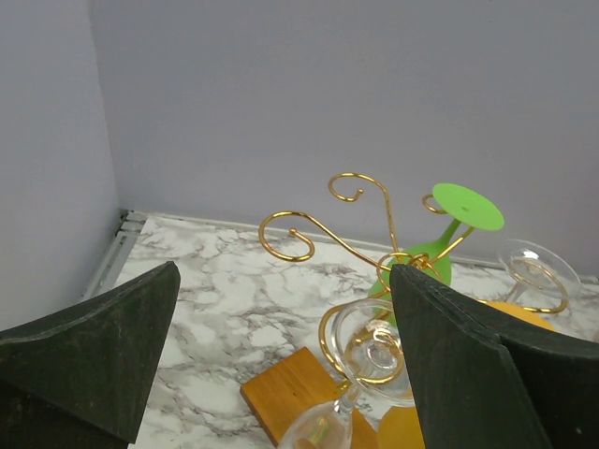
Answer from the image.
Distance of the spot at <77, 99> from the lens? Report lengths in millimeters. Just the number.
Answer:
540
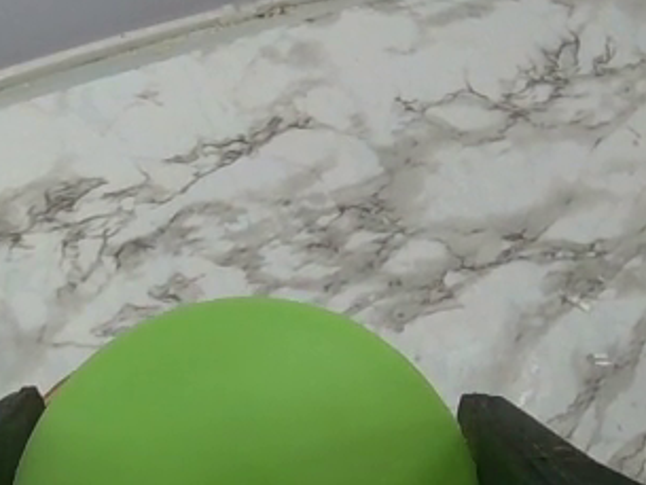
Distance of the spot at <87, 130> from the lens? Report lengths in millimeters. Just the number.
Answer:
545
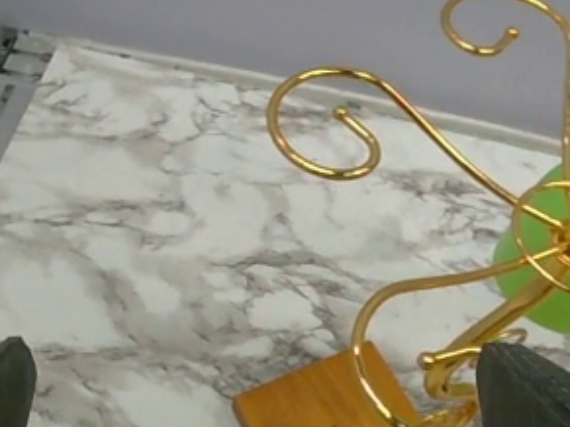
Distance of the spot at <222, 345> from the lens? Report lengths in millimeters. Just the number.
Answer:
598
